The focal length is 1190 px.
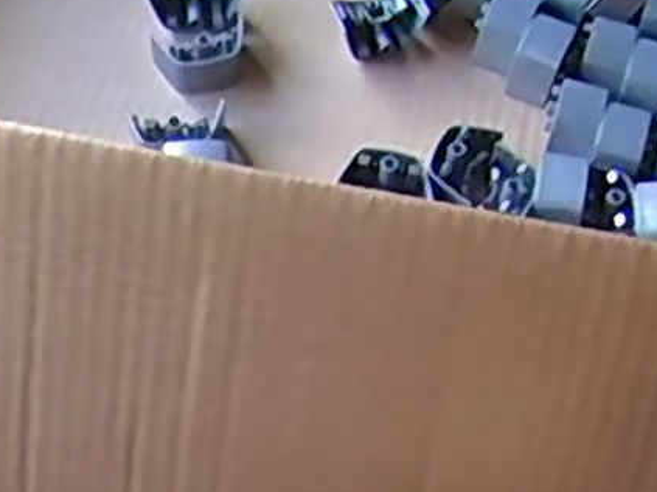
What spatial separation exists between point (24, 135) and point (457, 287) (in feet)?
0.466

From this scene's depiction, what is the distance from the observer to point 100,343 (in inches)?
15.48

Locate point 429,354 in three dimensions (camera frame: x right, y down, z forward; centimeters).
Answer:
(3.2, 3.4, 37.5)

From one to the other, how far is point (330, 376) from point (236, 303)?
39 millimetres

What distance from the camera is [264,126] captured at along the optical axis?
484 millimetres

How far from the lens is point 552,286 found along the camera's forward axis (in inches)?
14.14

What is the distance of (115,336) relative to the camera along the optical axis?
1.284 feet

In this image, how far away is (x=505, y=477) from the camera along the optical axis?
382 mm

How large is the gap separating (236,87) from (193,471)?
16.1 centimetres

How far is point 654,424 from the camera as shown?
0.370 meters

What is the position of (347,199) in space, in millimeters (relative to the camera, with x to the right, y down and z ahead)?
(6, -14, 359)

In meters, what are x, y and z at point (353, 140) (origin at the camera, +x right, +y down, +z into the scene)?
(0.010, -0.043, 0.476)

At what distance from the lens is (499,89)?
50.0 centimetres

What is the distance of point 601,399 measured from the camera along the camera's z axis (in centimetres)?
36.9

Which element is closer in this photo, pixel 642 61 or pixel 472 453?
pixel 472 453

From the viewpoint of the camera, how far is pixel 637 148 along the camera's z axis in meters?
0.462

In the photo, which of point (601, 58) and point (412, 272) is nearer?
point (412, 272)

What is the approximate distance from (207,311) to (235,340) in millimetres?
14

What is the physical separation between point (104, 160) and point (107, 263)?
3.5 cm

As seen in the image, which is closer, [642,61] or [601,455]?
[601,455]

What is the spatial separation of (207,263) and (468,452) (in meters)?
0.104
